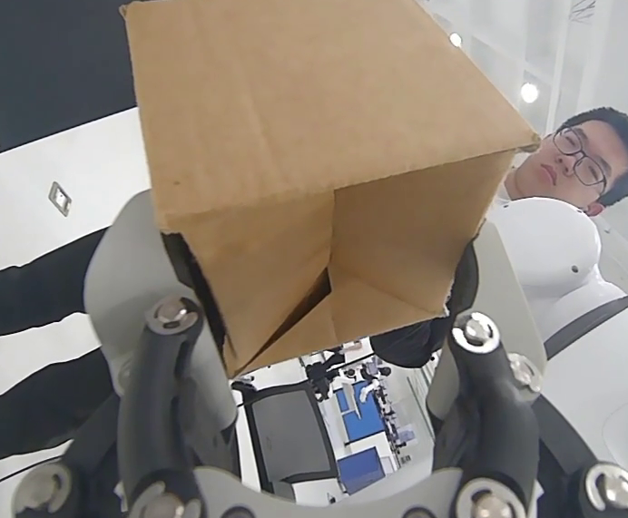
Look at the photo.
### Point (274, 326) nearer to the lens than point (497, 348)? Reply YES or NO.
NO

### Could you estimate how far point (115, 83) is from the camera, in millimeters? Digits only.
967

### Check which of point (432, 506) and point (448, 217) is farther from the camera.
point (448, 217)

